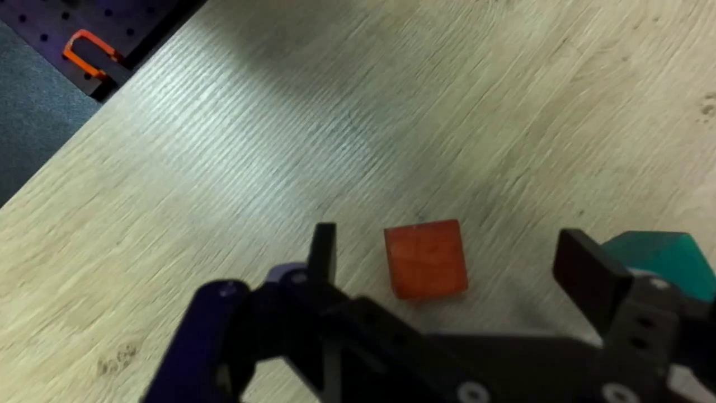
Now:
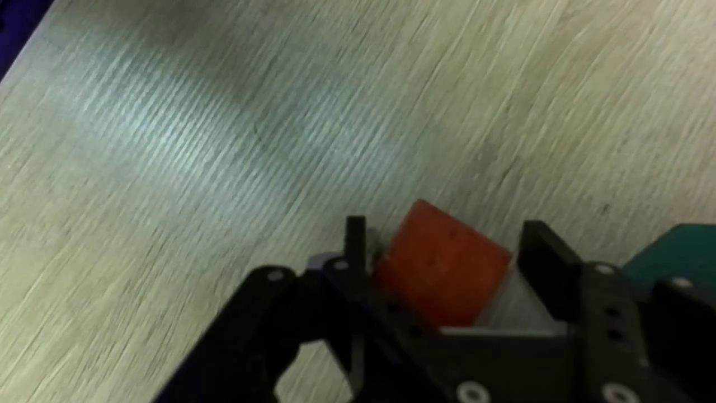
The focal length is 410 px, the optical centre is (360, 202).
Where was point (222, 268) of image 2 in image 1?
[310, 209]
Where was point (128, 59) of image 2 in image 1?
[264, 47]
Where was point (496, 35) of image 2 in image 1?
[527, 82]
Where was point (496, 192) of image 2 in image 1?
[510, 189]
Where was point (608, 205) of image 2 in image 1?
[583, 211]
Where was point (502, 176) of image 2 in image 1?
[516, 179]
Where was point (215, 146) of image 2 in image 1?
[318, 121]
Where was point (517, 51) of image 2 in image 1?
[539, 96]
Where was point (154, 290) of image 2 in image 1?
[257, 217]
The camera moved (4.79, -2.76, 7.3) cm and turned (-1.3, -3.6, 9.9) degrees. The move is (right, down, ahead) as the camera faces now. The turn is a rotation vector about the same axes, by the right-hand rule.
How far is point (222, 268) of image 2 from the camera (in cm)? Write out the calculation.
In image 1: (310, 209)
Lens distortion: small
Without the rotation = (310, 209) rotated by (1.3, 3.6, -9.9) degrees = (337, 206)
Parallax in x = 337 − 222 = 115 px
Pixels from centre = 337 − 360 = -23 px
Depth = (focal length × move right − pixels from centre × move ahead) ÷ parallax = (410 × 4.79 − (-23) × 7.3) ÷ 115 = (1963.9 − (-167.9)) ÷ 115 = 2131.8 ÷ 115 = 18.5 cm
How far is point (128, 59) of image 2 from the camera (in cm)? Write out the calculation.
In image 1: (264, 47)
Lens distortion: small
Without the rotation = (264, 47) rotated by (1.3, 3.6, -9.9) degrees = (264, 55)
Parallax in x = 264 − 128 = 136 px
Pixels from centre = 264 − 360 = -96 px
Depth = (focal length × move right − pixels from centre × move ahead) ÷ parallax = (410 × 4.79 − (-96) × 7.3) ÷ 136 = (1963.9 − (-700.8)) ÷ 136 = 2664.7 ÷ 136 = 19.6 cm
